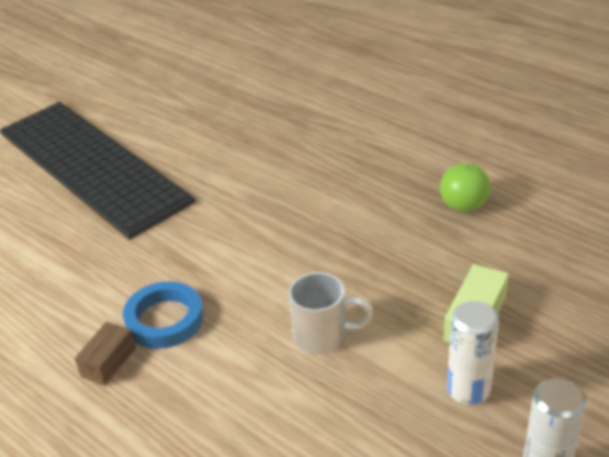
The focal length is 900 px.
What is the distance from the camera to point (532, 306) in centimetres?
122.8

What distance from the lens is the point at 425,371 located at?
1.151 metres

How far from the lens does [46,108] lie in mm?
1691

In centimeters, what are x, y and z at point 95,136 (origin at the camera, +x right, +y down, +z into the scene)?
(-37.0, -16.2, 159.7)

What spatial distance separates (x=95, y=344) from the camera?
1.174 m

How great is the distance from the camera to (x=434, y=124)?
158.1 cm

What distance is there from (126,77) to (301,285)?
2.569 feet

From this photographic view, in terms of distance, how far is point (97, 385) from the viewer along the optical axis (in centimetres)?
116.9

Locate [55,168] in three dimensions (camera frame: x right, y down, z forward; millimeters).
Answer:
(-427, -102, 1535)

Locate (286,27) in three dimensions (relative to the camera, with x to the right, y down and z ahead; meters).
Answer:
(-0.038, -0.415, 1.894)

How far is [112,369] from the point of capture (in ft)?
3.849

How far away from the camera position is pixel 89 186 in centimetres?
148.3

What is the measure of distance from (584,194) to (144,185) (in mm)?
699

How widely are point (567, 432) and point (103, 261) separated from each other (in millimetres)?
738

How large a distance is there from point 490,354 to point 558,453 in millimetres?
142

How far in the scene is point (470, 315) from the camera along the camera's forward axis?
1.037m
